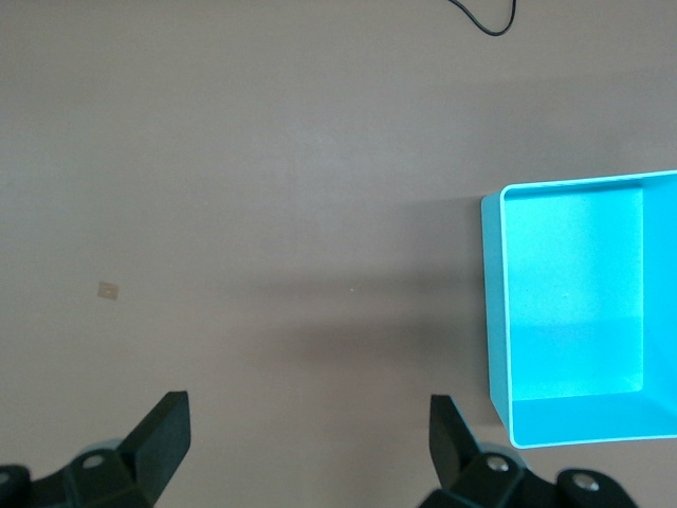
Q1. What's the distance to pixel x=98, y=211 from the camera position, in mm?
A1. 569 mm

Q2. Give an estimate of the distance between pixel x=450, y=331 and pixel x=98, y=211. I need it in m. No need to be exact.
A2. 0.52 m

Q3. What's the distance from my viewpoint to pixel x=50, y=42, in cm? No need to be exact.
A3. 55 cm

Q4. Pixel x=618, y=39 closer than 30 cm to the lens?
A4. nope

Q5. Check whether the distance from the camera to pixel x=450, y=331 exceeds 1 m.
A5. nope

